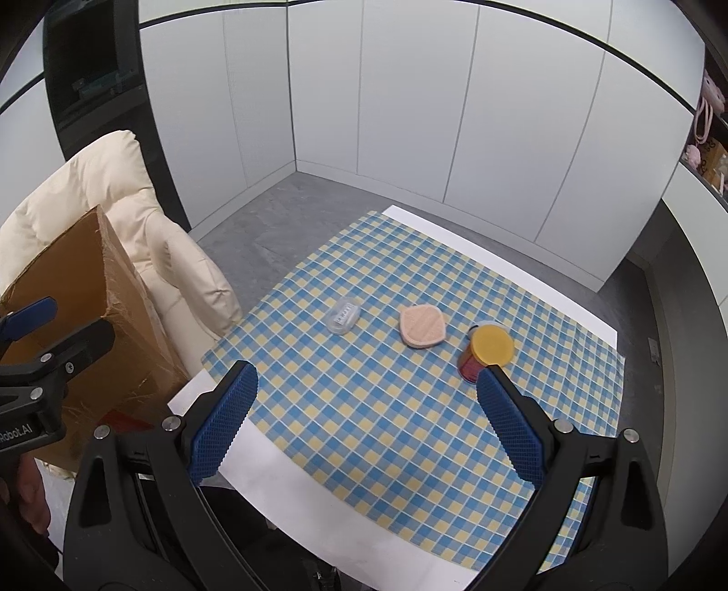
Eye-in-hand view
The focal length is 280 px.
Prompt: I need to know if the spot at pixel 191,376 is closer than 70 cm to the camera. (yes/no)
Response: yes

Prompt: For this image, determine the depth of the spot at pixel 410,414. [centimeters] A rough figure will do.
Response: about 30 cm

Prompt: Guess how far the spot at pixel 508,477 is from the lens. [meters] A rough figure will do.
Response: about 0.25 m

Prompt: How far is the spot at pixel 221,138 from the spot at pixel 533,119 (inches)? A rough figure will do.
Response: about 51 in

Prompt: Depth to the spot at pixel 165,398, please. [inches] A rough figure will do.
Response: about 11 in

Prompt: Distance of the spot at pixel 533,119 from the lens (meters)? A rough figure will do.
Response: about 0.76 m

